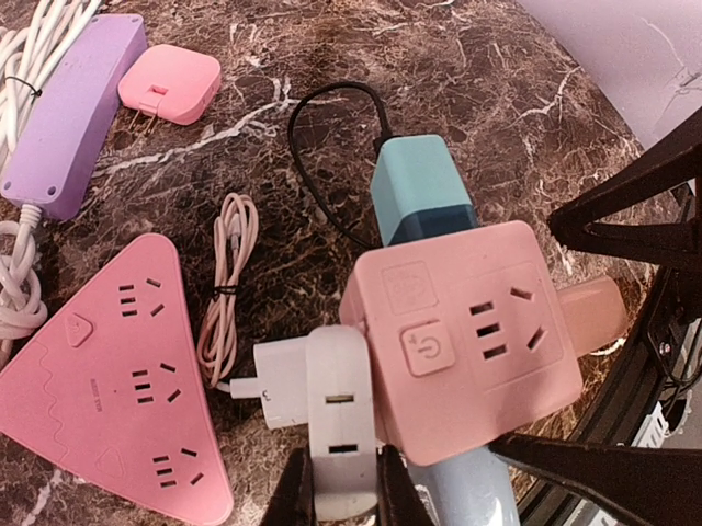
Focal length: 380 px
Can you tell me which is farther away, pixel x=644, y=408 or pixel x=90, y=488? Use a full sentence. Given pixel x=644, y=408 and pixel x=90, y=488, the farther one from the lens is pixel x=644, y=408.
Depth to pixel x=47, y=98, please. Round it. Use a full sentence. The range from the camera to pixel x=47, y=98 is 18 centimeters.
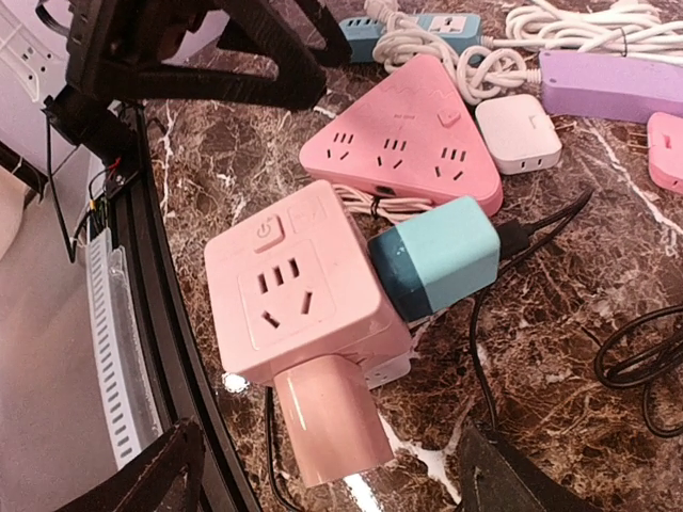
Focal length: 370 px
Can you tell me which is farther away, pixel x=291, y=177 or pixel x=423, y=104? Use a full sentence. Given pixel x=291, y=177 and pixel x=423, y=104, the farther one from the lens is pixel x=291, y=177.
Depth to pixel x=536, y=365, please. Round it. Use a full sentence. The range from the camera to pixel x=536, y=365 is 18 centimeters.
